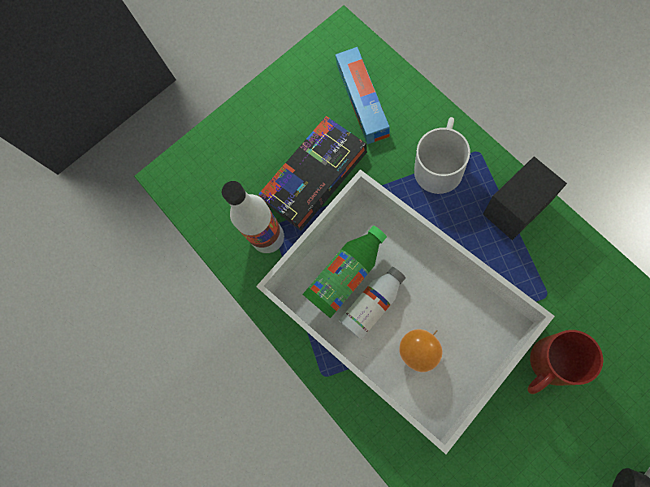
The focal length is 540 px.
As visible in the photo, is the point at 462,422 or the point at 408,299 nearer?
the point at 462,422

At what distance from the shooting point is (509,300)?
2.843 ft

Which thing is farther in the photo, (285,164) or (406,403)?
(285,164)

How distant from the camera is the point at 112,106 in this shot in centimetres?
190.7

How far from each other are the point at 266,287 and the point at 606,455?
1.910 feet

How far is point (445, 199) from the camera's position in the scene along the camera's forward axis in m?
0.94

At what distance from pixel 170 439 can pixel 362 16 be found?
64.21 inches

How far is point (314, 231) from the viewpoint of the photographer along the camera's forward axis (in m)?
0.89

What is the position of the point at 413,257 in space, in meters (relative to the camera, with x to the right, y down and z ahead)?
(0.153, 0.024, 0.922)

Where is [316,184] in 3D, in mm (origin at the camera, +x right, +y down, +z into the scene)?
(-15, -103, 937)

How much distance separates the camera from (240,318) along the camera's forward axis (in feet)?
5.77

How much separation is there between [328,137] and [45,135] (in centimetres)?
127.6

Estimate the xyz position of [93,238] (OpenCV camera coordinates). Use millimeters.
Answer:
(-819, -19, 1896)

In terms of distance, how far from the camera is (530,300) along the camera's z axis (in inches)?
31.95

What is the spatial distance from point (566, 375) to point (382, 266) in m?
0.34

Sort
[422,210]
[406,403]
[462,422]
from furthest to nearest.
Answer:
[422,210] → [406,403] → [462,422]

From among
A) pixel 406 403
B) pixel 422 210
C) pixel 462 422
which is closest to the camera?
pixel 462 422

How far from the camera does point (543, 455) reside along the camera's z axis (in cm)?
82.1

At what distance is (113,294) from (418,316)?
128.5cm

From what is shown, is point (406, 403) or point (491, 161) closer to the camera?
point (406, 403)

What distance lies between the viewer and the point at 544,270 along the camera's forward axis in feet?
2.94

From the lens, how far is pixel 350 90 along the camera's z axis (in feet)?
3.21

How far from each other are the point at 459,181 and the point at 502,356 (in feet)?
0.99
